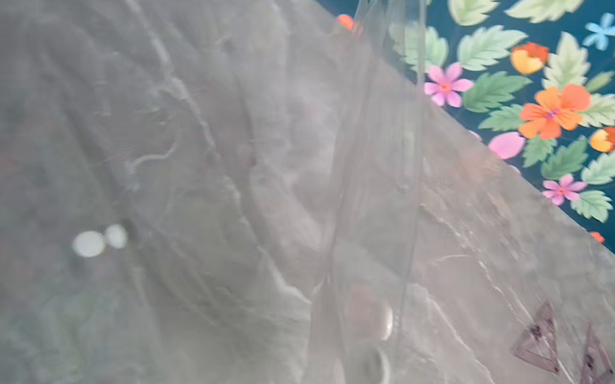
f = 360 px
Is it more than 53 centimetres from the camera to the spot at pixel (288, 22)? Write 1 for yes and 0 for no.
0

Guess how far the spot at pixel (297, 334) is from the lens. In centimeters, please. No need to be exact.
23

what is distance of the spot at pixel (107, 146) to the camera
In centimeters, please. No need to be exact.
24

